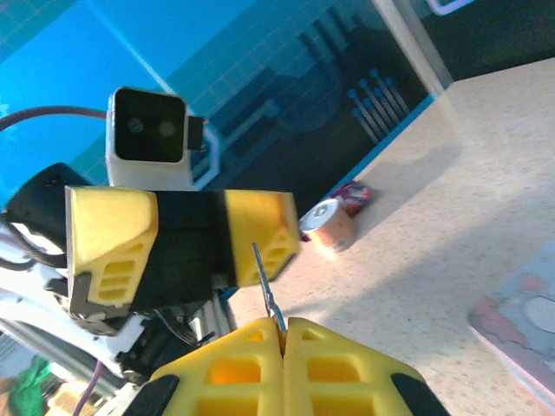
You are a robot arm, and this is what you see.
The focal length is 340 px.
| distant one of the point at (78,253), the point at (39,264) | The point at (39,264) |
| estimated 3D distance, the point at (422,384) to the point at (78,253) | 11.7 centimeters |
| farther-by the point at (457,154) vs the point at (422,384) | 48.1 centimeters |
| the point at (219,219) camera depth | 20.8 centimeters |
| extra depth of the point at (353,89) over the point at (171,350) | 37.7 centimeters |
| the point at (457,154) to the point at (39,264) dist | 58.1 centimeters |
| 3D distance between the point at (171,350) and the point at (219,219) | 27.0 centimeters |
